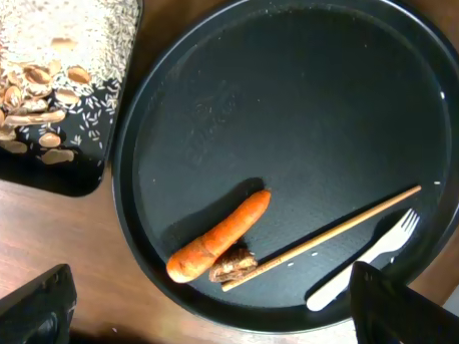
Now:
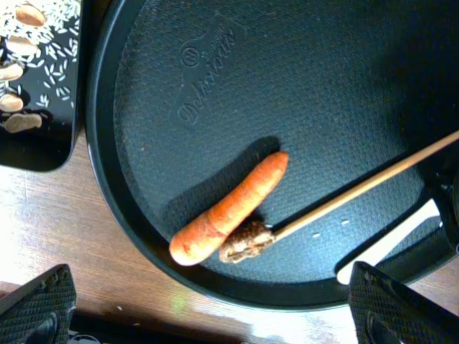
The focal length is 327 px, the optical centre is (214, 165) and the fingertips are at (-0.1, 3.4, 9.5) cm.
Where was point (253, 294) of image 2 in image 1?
[234, 316]
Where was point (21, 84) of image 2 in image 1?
[60, 126]
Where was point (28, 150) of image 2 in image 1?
[57, 179]
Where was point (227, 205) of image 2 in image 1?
[219, 230]
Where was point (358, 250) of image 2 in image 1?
[324, 279]
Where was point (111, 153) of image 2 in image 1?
[128, 182]
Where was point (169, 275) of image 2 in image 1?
[164, 294]
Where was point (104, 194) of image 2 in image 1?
[118, 215]
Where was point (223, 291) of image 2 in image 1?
[209, 312]
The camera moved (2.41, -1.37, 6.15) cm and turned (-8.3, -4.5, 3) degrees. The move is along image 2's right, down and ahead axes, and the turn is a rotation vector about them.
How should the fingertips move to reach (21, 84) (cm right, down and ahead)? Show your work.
In image 1: (60, 126)
Lens distortion: small
With the camera's turn undone = (60, 126) rotated by (8.3, 4.5, -3) degrees = (84, 86)
Disparity in x = 84 - 21 = 63 px
Pixels from centre = 84 - 214 = -130 px
Depth = (focal length * move right - pixels from centre * move ahead) / disparity = (327 * 2.41 - (-130) * 6.15) / 63 = (788.07 - (-799.5)) / 63 = 1587.57 / 63 = 25.2 cm
Right of the camera = (x - centre x) * depth / focal length = (21 - 214) * 25.2 / 327 = -14.9 cm
Down from the camera = (y - centre y) * depth / focal length = (84 - 165) * 25.2 / 327 = -6.2 cm
Offset = (right, down, depth) - fingertips = (-14.9, -6.2, 25.2) - (-0.1, 3.4, 9.5) = (-14.8, -9.6, 15.7) cm
Between the fingers? no
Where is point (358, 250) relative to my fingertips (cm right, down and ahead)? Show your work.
In image 1: (324, 279)
Lens distortion: small
With the camera's turn undone = (324, 279) rotated by (8.3, 4.5, -3) degrees = (353, 224)
Disparity in y = 224 - 250 = -26 px
Pixels from centre = 224 - 165 = 59 px
Depth = (focal length * move down - pixels from centre * move ahead) / disparity = (327 * (-1.37) - 59 * 6.15) / (-26) = (-447.99 - 362.85) / (-26) = -810.84 / (-26) = 31.2 cm
Right of the camera ~ 13.9 cm
Down from the camera ~ 8.2 cm
Offset = (right, down, depth) - fingertips = (13.9, 8.2, 31.2) - (-0.1, 3.4, 9.5) = (14.0, 4.8, 21.7) cm
Between the fingers? no
